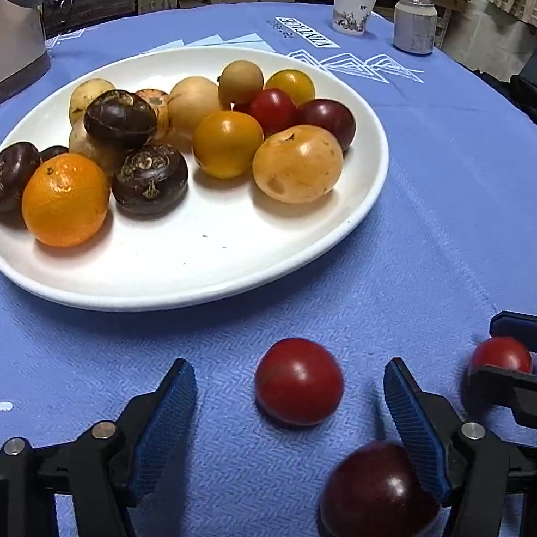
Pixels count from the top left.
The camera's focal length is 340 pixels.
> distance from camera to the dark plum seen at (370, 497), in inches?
3.3 inches
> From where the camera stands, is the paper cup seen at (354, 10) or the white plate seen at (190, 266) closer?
The white plate
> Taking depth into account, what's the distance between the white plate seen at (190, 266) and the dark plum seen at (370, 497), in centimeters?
12.0 centimeters
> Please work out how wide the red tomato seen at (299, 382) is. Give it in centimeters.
3.1 centimeters
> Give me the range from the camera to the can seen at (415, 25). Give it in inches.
14.2 inches
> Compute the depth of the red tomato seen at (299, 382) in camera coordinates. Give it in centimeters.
10.6 centimeters
